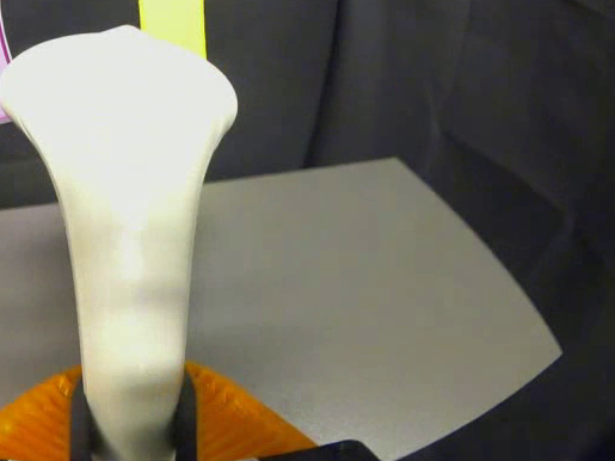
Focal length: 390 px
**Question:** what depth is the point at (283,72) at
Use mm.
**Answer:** ~727 mm.

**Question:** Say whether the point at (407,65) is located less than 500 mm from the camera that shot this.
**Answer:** No.

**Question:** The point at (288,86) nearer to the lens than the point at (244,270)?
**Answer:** No.

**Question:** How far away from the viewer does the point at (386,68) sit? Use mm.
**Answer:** ~712 mm.

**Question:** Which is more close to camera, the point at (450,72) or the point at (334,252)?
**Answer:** The point at (334,252).

